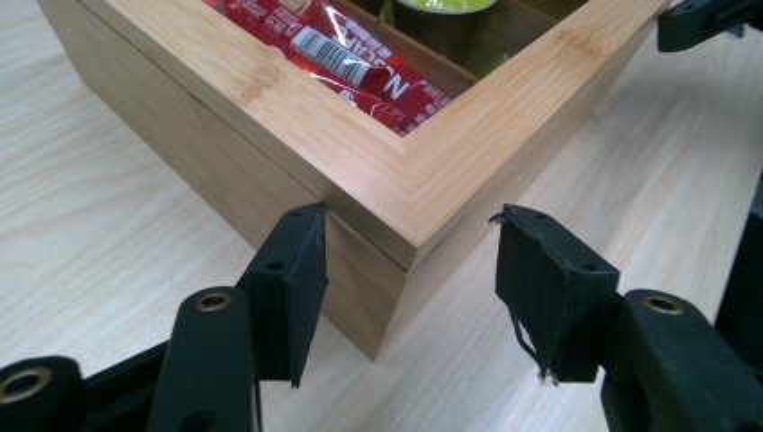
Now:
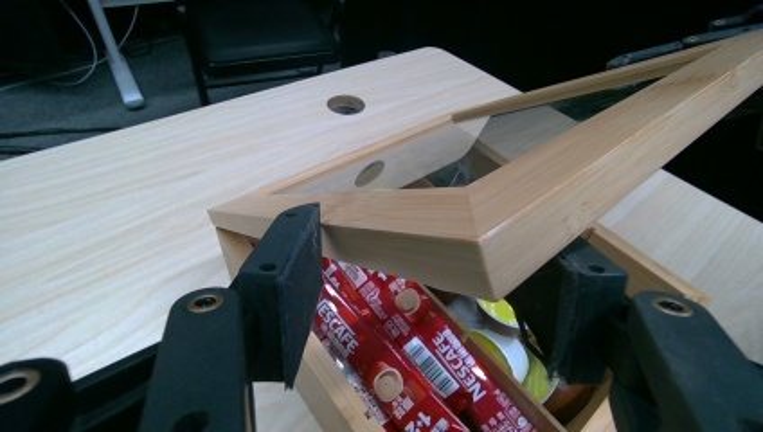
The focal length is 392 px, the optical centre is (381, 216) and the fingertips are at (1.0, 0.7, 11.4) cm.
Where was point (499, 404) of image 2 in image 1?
[427, 94]
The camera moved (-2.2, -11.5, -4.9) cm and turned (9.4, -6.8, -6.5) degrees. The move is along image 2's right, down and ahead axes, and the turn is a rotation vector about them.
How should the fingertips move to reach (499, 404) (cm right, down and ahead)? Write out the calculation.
In image 1: (427, 94)
Lens distortion: small
With the camera's turn undone = (427, 94) rotated by (-9.4, 6.8, 6.5) degrees = (482, 168)
Parallax in y = 168 - 404 = -236 px
Pixels from centre = 168 - 216 = -48 px
Depth = (focal length · move down - pixels from centre · move ahead) / parallax = (392 · (-11.5) - (-48) · (-4.9)) / (-236) = (-4508 - 235.2) / (-236) = -4743.2 / (-236) = 20.1 cm
Right of the camera = (x - centre x) · depth / focal length = (499 - 381) · 20.1 / 392 = 6.1 cm
Down from the camera = (y - centre y) · depth / focal length = (404 - 216) · 20.1 / 392 = 9.6 cm
Offset = (right, down, depth) - fingertips = (6.1, 9.6, 20.1) - (1.0, 0.7, 11.4) = (5.1, 8.9, 8.7) cm
Between the fingers? no
